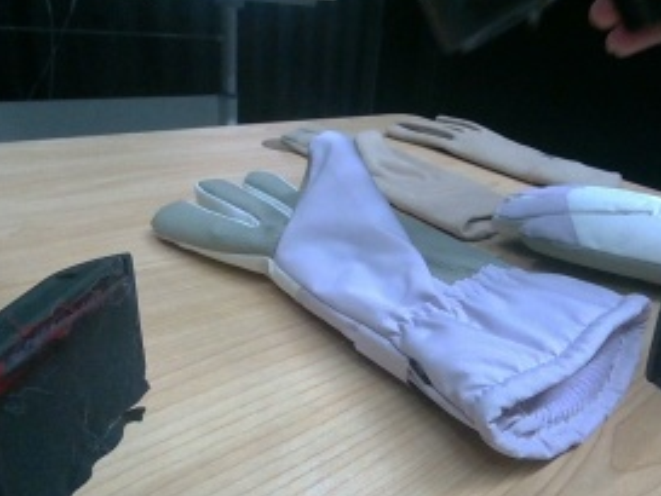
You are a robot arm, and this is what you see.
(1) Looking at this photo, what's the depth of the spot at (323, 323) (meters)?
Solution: 0.241 meters
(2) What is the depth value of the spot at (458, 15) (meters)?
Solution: 0.191 meters
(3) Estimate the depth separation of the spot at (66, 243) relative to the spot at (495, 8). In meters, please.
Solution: 0.104 meters
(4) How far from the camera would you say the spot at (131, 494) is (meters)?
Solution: 0.151 meters
